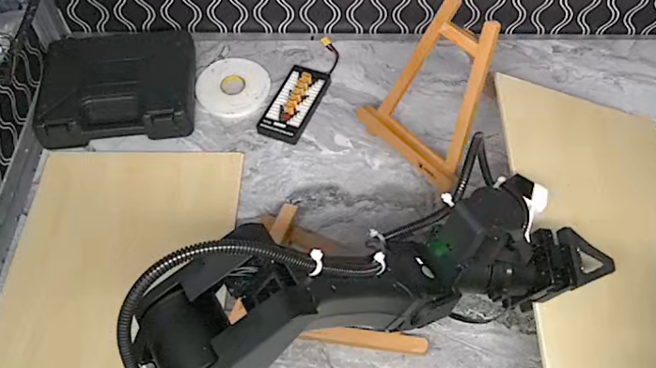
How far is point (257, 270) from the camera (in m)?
0.560
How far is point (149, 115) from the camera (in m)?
1.052
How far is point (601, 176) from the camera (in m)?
1.045
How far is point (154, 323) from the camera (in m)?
0.527
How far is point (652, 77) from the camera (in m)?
1.183
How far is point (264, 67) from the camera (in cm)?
117.9
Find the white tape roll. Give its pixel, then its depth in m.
(232, 90), 1.149 m
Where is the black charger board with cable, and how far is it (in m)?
(286, 117), 1.101 m
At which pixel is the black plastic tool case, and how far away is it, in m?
(95, 88), 1.082 m
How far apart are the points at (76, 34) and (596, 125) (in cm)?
91.2
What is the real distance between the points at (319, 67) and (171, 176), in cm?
30.6
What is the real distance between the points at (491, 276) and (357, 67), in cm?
52.5
